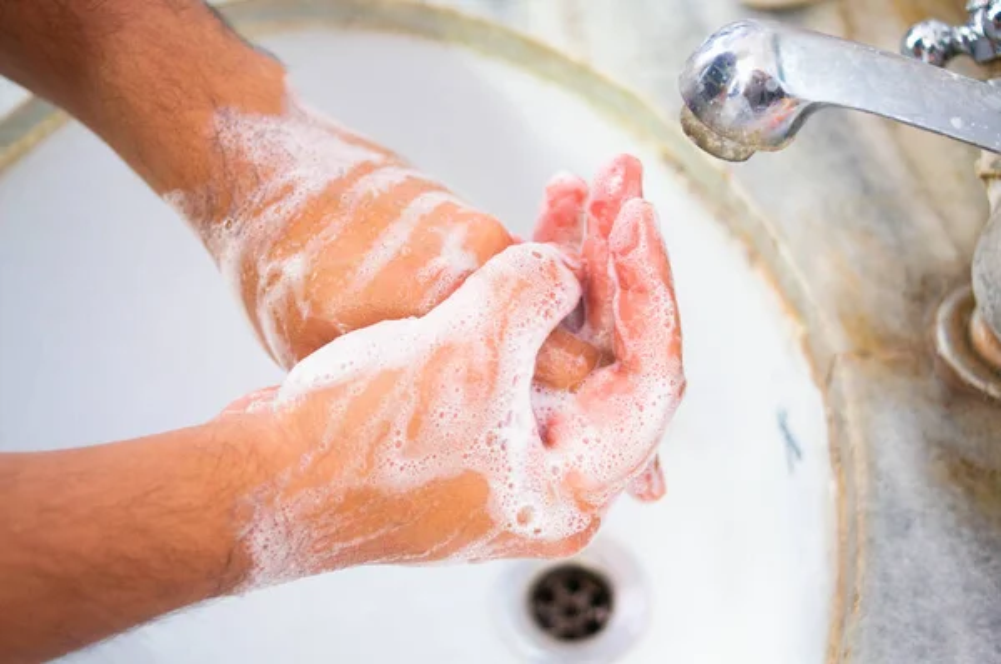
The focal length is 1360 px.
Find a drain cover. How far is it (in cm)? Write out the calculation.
Pixel: (571, 603)
Opposite edges: (529, 599), (611, 604)
Apparent span = sqrt((611 - 529)**2 + (604 - 599)**2) = 82 px
Actual span ~ 3.7 cm
Distance = focal length * actual span / apparent span = 1360 * 3.7 / 82 = 61.4 cm
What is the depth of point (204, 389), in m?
0.66
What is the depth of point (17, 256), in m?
0.63
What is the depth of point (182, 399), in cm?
65.7
